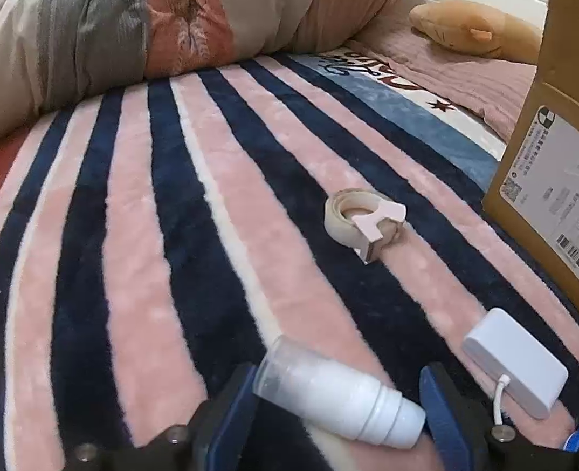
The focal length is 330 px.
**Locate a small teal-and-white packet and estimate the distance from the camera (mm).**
The camera can't see the small teal-and-white packet from here.

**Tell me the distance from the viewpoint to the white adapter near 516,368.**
Roughly 107 mm from the viewpoint.

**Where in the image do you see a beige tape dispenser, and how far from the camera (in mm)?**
365,225, 165 mm

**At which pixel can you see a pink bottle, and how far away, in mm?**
I don't see the pink bottle anywhere in the frame.

